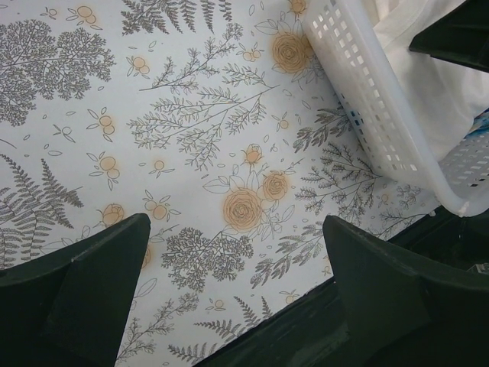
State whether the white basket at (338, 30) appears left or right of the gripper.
right

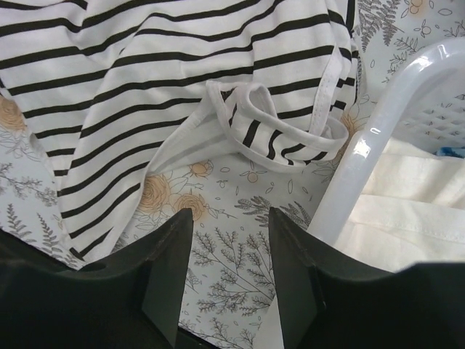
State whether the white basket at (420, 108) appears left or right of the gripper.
right

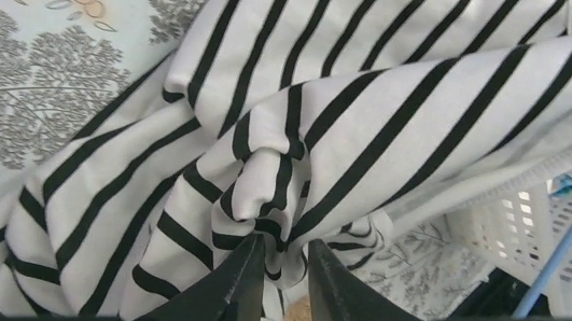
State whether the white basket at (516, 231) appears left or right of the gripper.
right

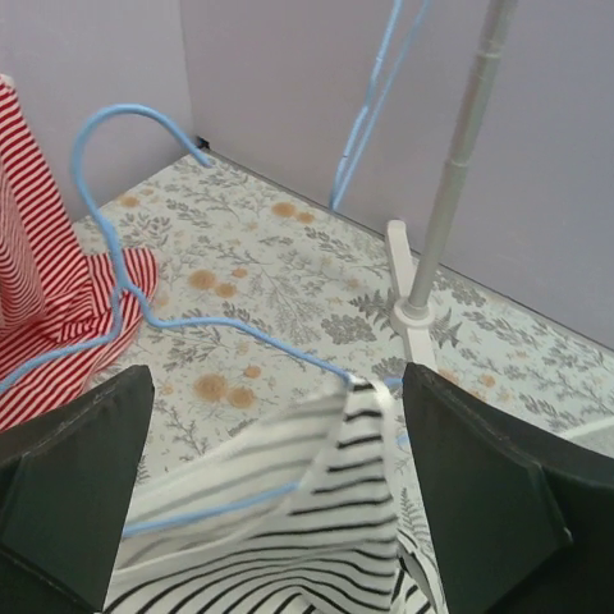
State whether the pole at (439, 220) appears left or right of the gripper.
right

